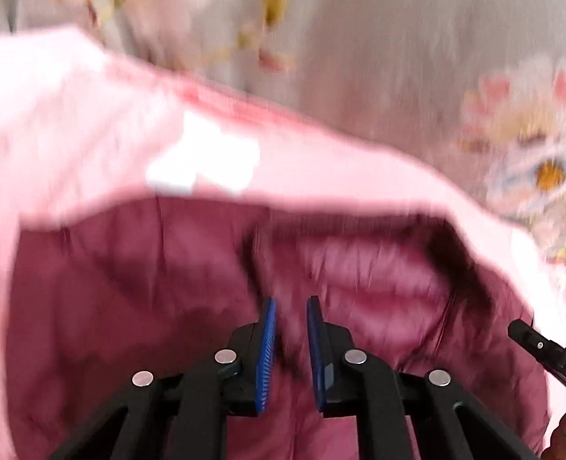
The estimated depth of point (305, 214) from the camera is 0.20 meters.
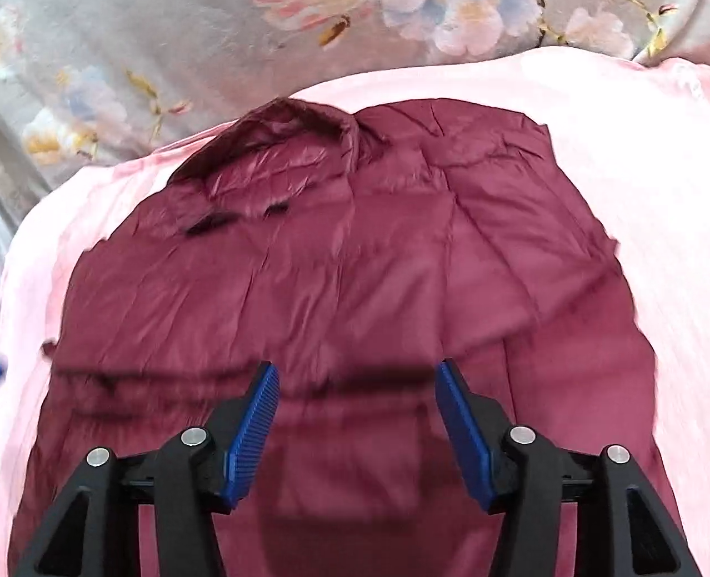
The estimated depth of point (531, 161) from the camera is 0.22 meters.
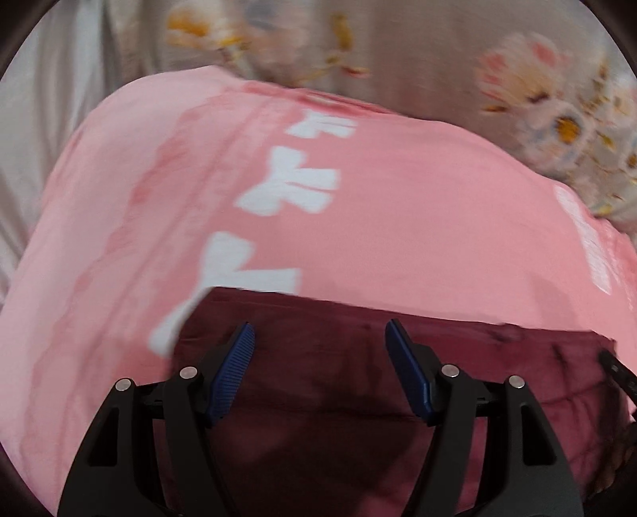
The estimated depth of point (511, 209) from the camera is 0.27 meters.
